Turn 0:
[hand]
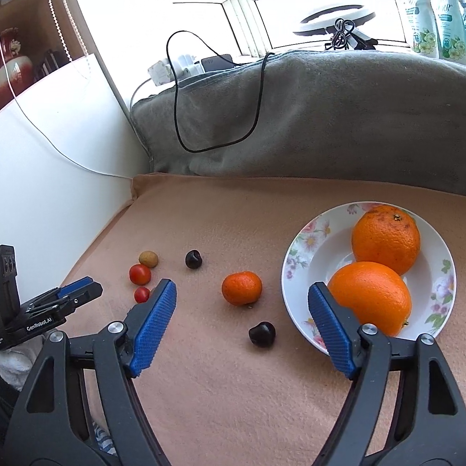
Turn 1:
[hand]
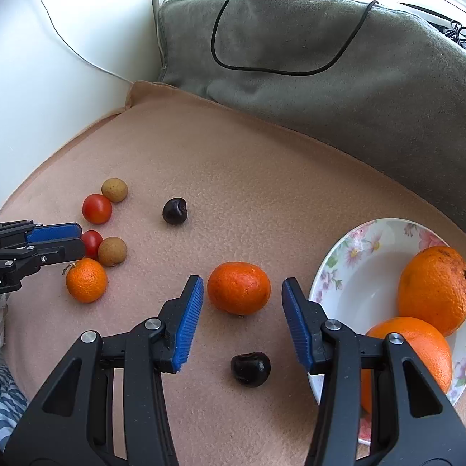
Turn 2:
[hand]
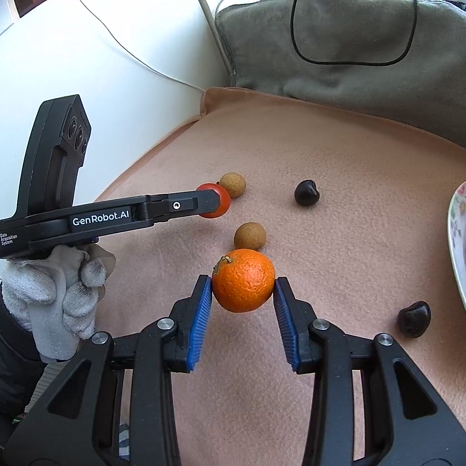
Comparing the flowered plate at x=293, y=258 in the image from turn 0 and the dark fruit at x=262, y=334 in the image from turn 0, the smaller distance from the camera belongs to the dark fruit.
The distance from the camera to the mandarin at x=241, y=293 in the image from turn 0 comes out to 0.209 meters.
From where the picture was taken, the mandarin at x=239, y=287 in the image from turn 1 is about 0.130 meters away.
